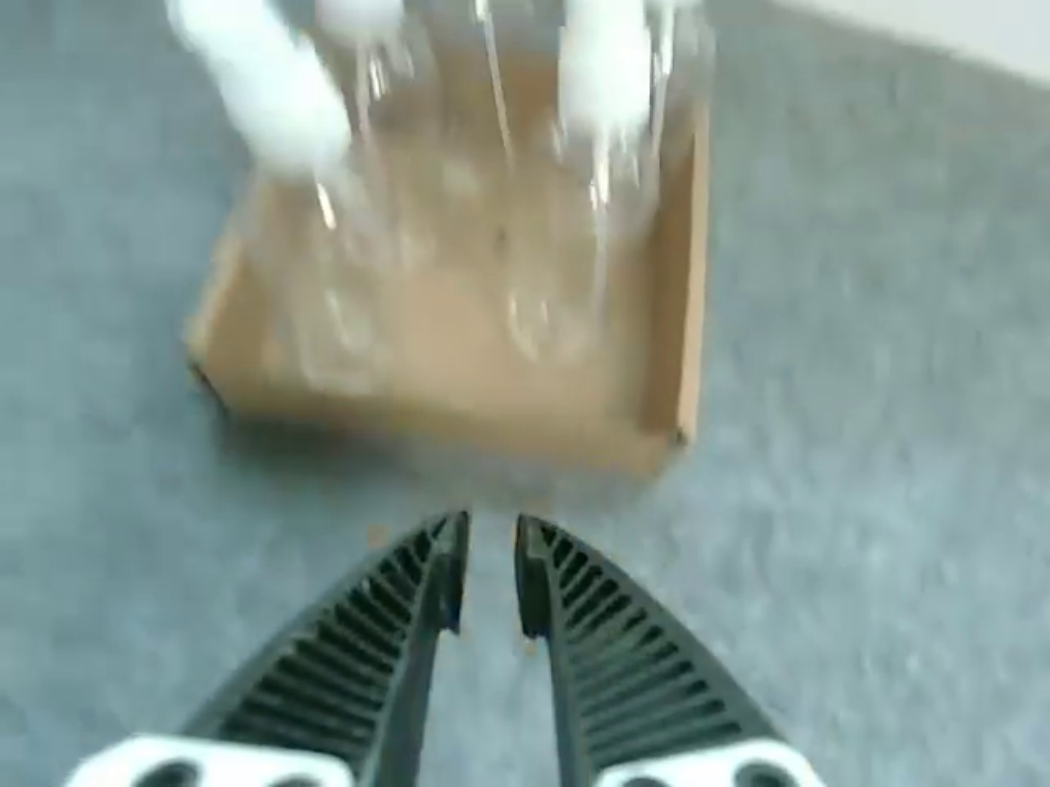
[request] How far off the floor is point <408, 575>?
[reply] 5.0in
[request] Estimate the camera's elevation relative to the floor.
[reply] 9.4in
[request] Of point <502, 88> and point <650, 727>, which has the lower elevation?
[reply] Point <502, 88>
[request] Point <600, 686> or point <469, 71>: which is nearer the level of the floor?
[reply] Point <469, 71>
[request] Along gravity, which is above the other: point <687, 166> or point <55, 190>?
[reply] Point <687, 166>
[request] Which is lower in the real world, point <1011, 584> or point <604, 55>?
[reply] Point <1011, 584>
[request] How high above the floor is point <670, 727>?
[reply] 6.0in
